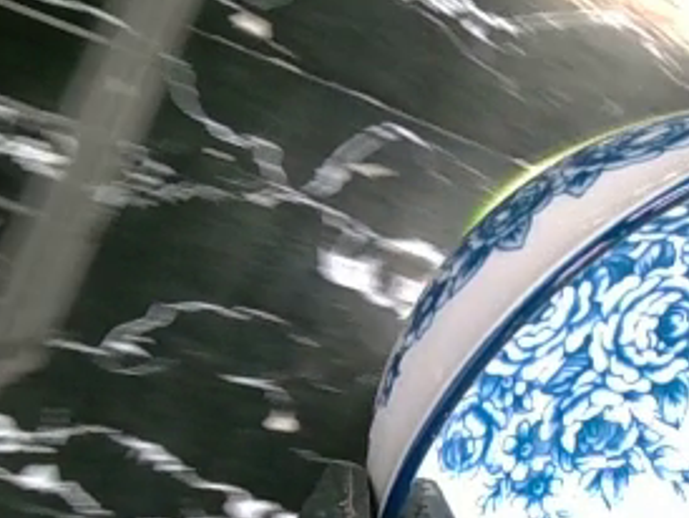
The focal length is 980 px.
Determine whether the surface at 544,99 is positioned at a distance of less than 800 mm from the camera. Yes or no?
Yes
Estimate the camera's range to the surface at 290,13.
About 350 mm
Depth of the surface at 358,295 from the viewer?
About 333 mm
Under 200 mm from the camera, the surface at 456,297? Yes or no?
Yes
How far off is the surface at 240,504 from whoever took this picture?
About 322 mm
